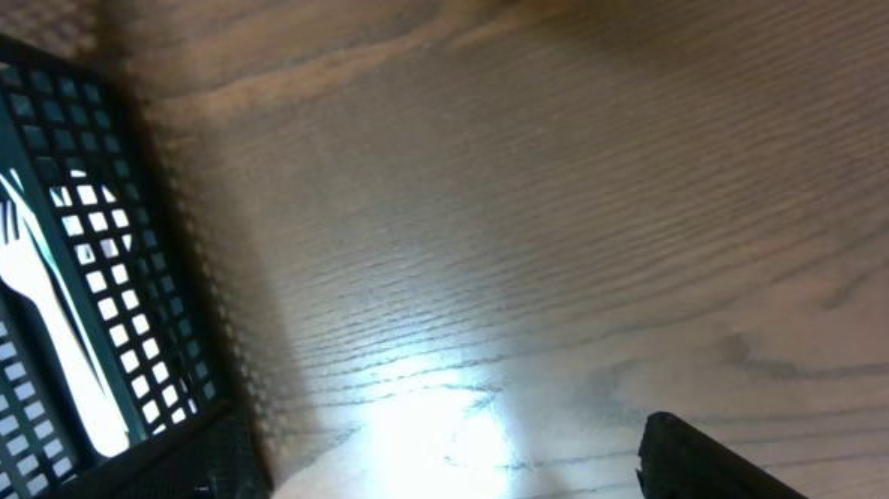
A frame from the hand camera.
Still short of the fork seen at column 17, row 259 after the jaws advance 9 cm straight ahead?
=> yes
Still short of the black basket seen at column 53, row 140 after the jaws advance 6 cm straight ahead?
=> yes
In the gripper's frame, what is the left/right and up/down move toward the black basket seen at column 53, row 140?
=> The alignment correction needed for the black basket seen at column 53, row 140 in the gripper's frame is 16 cm to the left and 4 cm up.
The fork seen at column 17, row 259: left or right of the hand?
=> Left, that's it.
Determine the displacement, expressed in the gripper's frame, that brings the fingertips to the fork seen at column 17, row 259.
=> In the end effector's own frame, reaching the fork seen at column 17, row 259 takes a move of 23 cm to the left, 4 cm down and 17 cm forward.
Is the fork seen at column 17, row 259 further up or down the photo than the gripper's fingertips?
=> In the photo, the fork seen at column 17, row 259 appears further up.
